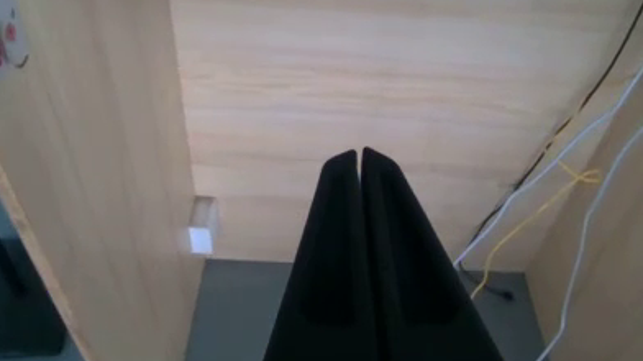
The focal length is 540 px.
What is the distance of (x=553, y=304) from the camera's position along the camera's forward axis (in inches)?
41.33

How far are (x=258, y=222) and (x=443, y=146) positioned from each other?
0.39m

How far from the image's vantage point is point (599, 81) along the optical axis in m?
0.86

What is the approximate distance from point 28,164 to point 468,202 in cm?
82.4

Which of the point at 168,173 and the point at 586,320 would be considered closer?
the point at 168,173

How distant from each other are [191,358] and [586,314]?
0.72m

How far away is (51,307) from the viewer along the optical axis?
1024 millimetres

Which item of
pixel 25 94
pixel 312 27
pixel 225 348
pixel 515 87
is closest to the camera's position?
pixel 25 94

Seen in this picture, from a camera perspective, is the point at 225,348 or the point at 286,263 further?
the point at 286,263

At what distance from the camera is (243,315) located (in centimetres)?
109.2

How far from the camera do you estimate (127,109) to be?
2.054 feet

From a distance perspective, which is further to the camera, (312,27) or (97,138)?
(312,27)

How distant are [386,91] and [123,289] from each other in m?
0.49

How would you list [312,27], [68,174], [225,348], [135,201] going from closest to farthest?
[68,174] < [135,201] < [312,27] < [225,348]

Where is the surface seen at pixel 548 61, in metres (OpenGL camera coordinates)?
(0.349, 0.182, -0.841)

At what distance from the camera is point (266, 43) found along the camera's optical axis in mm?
815

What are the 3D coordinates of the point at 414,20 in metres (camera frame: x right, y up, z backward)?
(0.134, 0.230, -0.794)

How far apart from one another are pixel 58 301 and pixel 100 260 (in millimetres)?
78

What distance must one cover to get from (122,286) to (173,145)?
264 mm

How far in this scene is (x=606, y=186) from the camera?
91.2 centimetres

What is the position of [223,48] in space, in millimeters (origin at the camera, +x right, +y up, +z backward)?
(-145, 195, -817)

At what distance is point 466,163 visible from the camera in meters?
0.99

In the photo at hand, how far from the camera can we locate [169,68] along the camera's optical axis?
79.0cm
